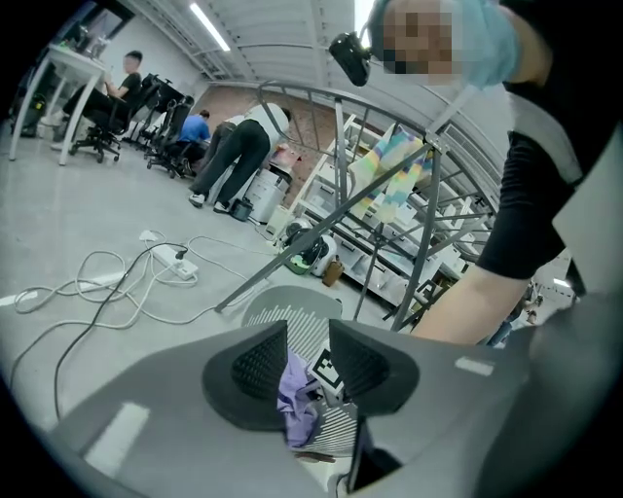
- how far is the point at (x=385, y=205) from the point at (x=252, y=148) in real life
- 149 centimeters
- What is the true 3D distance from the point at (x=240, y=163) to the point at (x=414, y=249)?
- 217 centimeters
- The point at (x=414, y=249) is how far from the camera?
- 153 centimeters
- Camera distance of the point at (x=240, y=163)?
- 134 centimeters
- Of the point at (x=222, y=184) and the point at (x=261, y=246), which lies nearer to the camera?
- the point at (x=261, y=246)
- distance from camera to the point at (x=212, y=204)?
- 159 centimeters
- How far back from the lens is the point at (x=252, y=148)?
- 128 centimeters
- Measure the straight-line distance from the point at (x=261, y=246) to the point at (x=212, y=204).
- 96 centimeters
